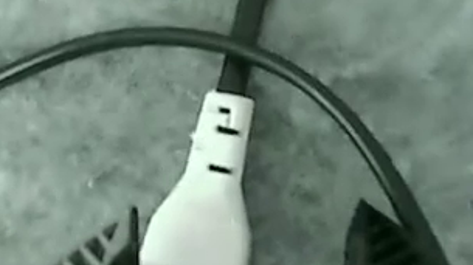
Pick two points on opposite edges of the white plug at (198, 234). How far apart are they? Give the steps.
Physical size ≈ 1.9 cm
Endpoints: (147, 232), (250, 238)
Size in the image = √((250 - 147)² + (238 - 232)²) = 103 px
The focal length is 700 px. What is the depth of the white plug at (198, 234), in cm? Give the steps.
Distance from the camera = focal length × physical size / size in the image = 700 × 1.9 / 103 = 12.9 cm
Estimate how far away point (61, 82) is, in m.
0.137
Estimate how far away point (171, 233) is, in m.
0.129
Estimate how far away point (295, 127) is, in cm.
13.0
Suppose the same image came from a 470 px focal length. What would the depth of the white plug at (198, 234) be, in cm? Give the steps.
Distance from the camera = focal length × physical size / size in the image = 470 × 1.9 / 103 = 8.7 cm
